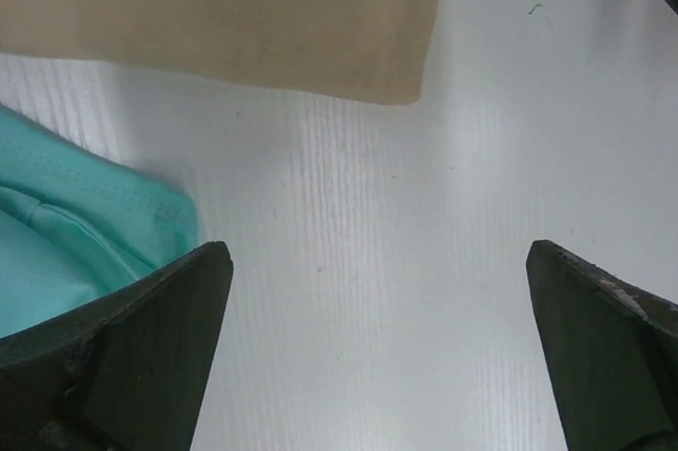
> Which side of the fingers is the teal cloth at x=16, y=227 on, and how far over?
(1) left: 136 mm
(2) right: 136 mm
(1) left: 136 mm
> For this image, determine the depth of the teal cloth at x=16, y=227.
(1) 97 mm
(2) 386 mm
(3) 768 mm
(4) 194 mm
(4) 194 mm
